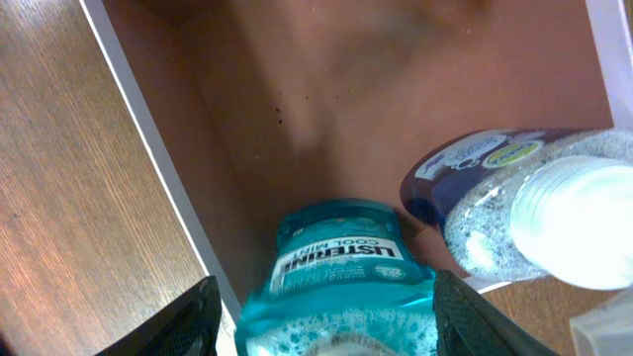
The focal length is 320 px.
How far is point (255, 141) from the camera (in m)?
0.223
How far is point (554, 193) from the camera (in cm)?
10.3
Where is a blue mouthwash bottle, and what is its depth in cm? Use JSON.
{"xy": [330, 298], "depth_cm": 10.9}
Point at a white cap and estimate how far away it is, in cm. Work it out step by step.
Position in the image: (572, 206)
Opposite edges: (571, 156), (571, 284)
Apparent span = 284 − 156 = 128 px
True span ≈ 4.2 cm
Depth = focal length × true span ÷ apparent span = 320 × 4.2 ÷ 128 = 10.5 cm
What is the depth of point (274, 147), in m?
0.223
